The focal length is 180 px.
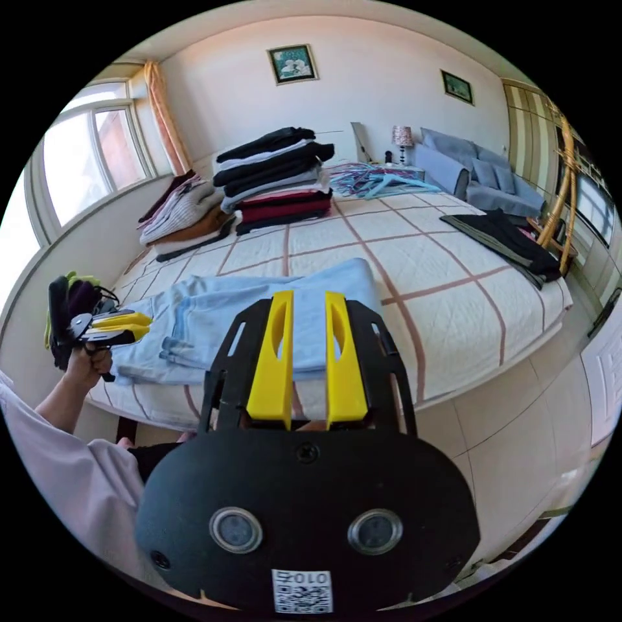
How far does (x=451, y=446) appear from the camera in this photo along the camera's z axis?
53.9cm

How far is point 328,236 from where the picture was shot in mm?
483

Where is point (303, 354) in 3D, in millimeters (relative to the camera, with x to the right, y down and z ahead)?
(-12, 49, 241)

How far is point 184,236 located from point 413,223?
84.6 cm

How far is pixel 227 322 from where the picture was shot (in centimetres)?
31.3

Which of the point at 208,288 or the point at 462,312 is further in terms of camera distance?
the point at 208,288

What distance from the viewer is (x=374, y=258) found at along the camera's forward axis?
38.0cm

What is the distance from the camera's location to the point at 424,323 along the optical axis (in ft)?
0.866

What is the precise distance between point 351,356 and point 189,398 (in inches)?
13.32

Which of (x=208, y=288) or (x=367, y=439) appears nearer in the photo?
(x=367, y=439)

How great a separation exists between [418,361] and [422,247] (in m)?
0.296

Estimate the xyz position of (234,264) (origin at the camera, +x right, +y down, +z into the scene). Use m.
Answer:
(-0.223, -0.155, 0.477)

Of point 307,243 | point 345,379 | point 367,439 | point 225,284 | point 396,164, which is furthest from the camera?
point 396,164

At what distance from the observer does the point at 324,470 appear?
0.041 meters

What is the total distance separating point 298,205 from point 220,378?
2.048 feet

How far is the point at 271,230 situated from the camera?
59.0 cm

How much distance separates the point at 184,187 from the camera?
0.486 metres

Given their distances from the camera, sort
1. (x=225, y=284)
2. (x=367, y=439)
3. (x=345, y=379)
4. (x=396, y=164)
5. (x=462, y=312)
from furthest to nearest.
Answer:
(x=396, y=164) > (x=225, y=284) > (x=462, y=312) > (x=345, y=379) > (x=367, y=439)

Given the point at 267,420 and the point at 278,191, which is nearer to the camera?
the point at 267,420

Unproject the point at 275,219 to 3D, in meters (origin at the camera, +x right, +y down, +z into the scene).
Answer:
(-0.134, -0.353, 0.588)

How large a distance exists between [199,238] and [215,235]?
72 millimetres

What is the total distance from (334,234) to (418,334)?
365mm

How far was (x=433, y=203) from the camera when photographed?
22.59 inches
